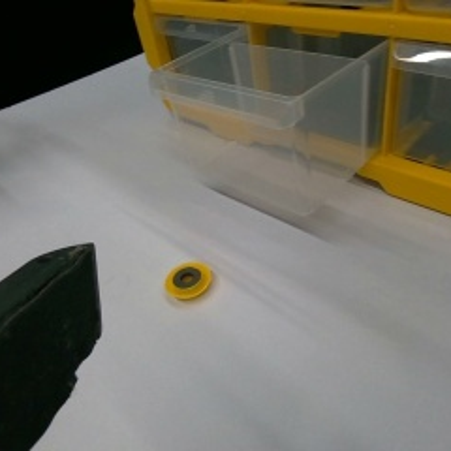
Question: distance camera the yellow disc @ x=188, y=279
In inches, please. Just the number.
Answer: 10.2

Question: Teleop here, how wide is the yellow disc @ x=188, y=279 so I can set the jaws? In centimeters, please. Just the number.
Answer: 2.8

